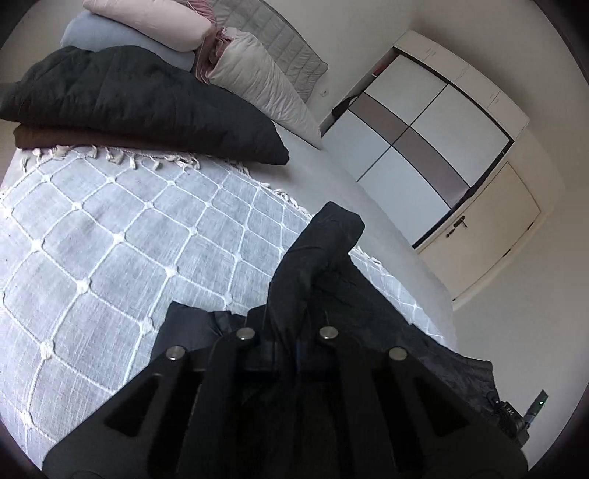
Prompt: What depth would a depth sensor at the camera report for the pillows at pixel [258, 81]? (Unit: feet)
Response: 3.2 ft

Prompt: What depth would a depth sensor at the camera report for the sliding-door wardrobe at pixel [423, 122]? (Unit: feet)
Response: 6.0 ft

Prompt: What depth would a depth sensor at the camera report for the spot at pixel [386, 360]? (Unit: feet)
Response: 0.2 ft

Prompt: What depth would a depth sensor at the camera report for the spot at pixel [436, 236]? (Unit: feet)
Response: 7.6 ft

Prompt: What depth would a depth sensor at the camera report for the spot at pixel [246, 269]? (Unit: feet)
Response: 1.0 ft

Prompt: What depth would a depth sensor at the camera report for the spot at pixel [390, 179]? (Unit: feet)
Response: 6.9 ft

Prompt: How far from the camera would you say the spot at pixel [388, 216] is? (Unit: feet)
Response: 7.1 ft

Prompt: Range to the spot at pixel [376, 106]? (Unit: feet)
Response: 6.9 ft

